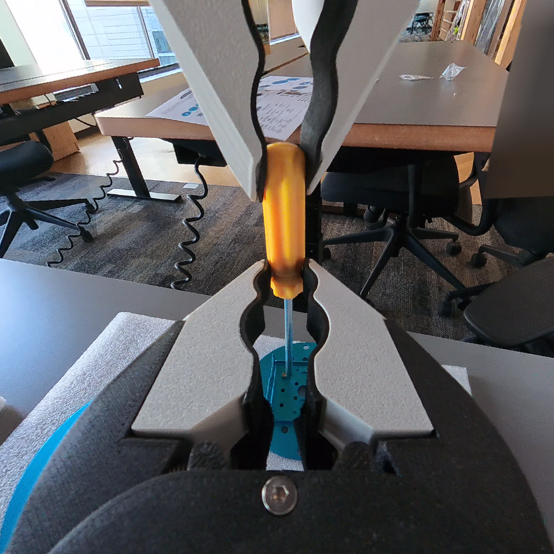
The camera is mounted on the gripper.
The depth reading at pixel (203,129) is 495 mm.
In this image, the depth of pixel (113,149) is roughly 3029 mm.
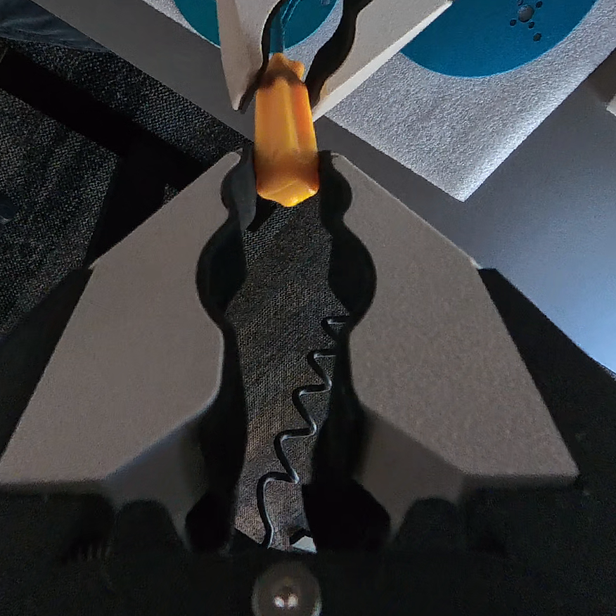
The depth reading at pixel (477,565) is 58 mm.
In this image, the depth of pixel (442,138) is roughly 305 mm.
